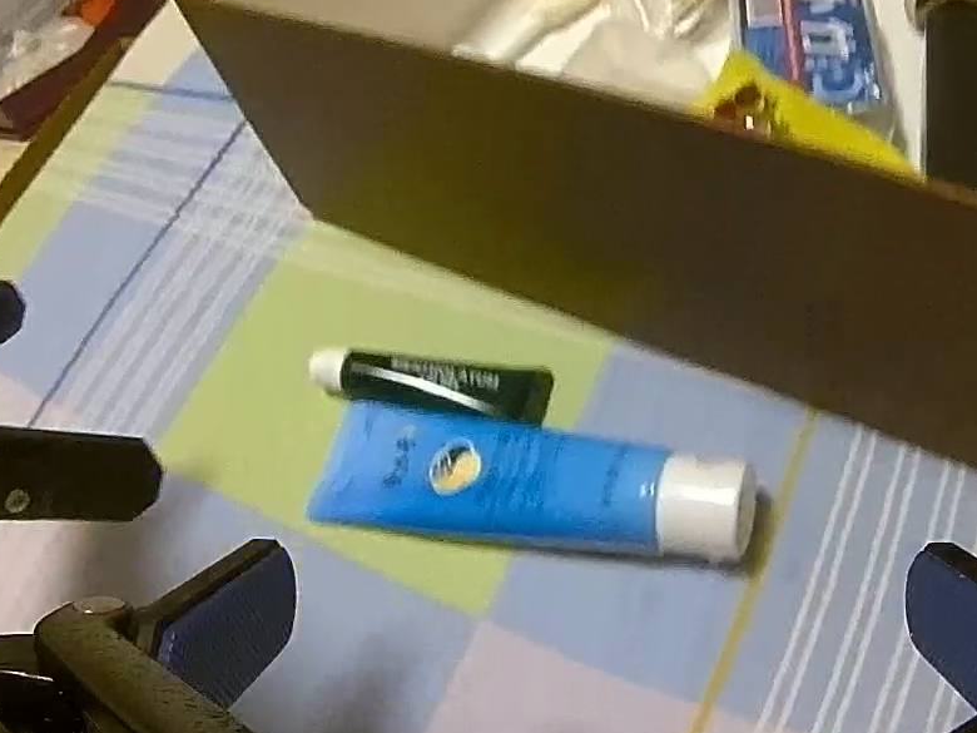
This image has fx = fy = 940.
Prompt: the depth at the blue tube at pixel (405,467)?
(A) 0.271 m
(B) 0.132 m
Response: A

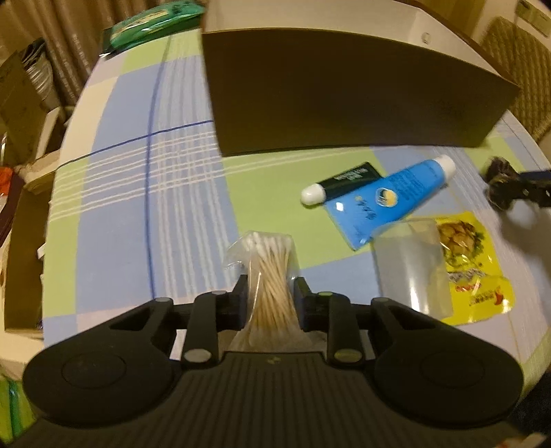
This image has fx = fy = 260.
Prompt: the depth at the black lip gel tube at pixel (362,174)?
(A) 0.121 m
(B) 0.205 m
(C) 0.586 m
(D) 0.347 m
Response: B

